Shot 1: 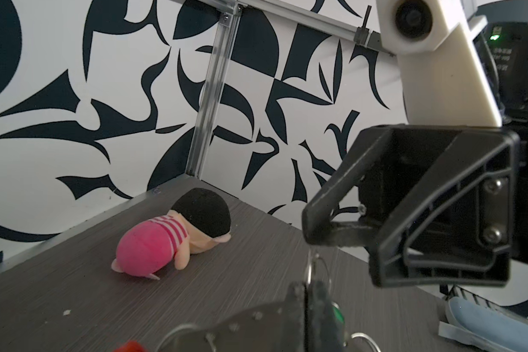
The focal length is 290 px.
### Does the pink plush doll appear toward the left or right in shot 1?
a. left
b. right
a. left

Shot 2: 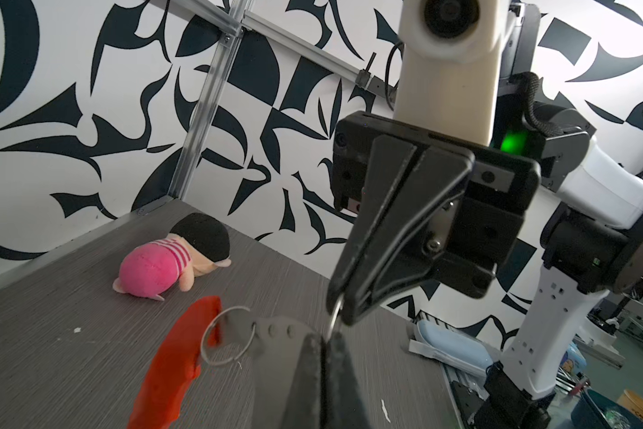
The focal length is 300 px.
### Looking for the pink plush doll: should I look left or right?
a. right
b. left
b. left

